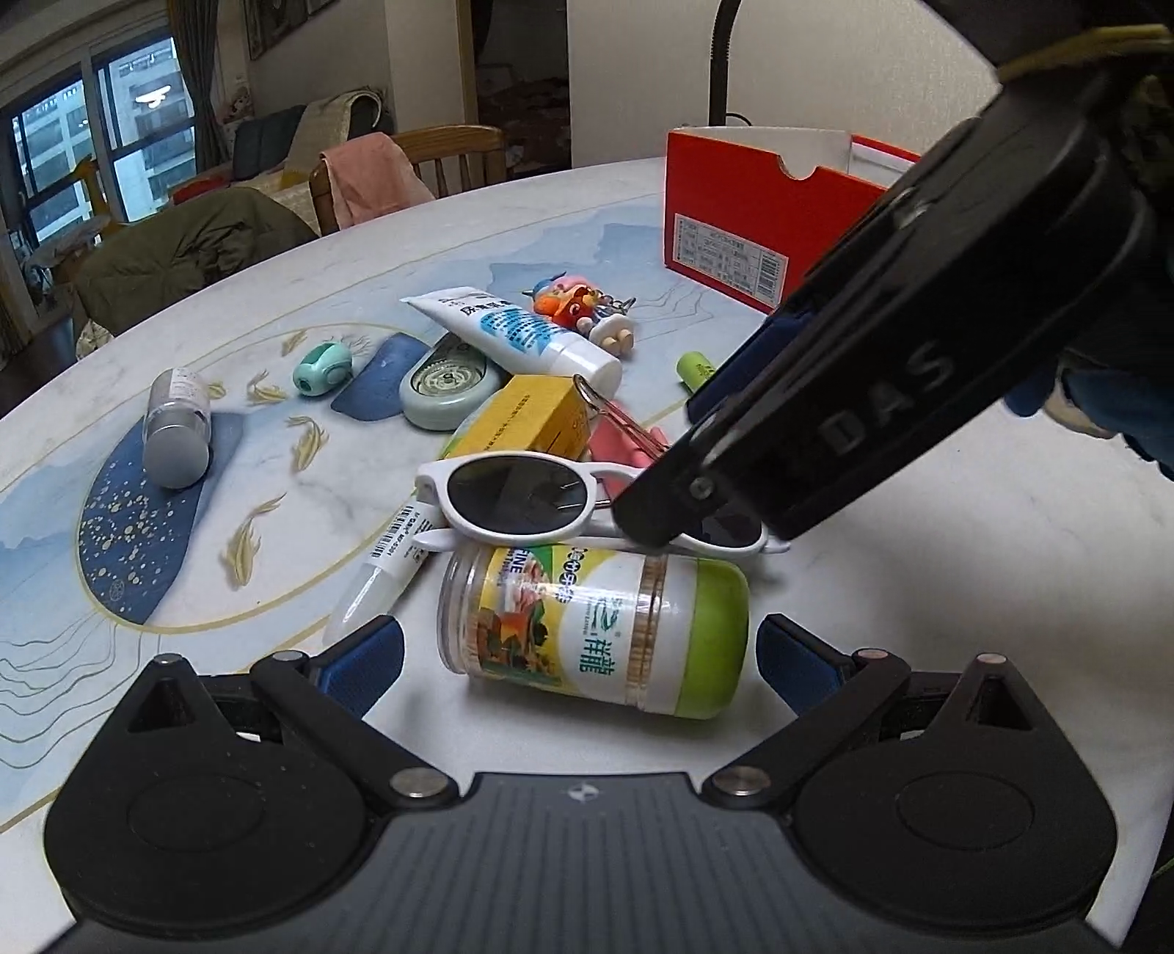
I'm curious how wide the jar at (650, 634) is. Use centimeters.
3.9 centimeters

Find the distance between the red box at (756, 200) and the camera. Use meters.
0.296 meters

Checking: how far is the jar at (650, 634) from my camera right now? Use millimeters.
127 millimeters

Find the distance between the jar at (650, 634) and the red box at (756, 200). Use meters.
0.287 meters

